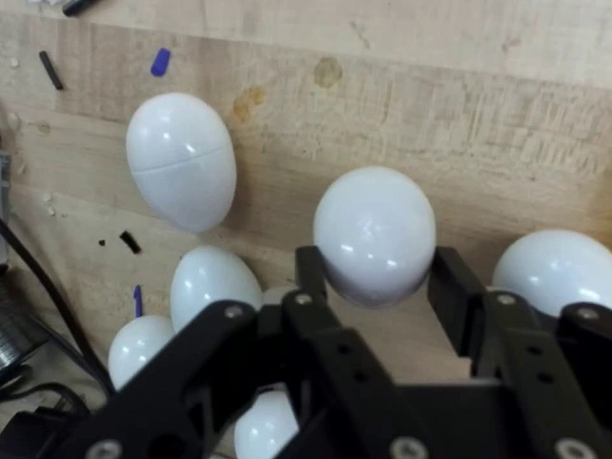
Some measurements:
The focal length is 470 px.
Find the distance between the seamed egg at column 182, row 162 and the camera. 19.4 cm
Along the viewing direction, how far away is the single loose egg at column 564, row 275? 16.1 cm
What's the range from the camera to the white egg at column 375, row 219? 15.4 cm
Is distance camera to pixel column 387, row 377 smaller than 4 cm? No
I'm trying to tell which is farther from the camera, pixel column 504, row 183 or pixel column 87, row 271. Pixel column 87, row 271
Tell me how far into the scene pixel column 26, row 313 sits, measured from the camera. 27.1 cm
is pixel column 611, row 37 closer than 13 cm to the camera No
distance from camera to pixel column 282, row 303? 12.4 cm
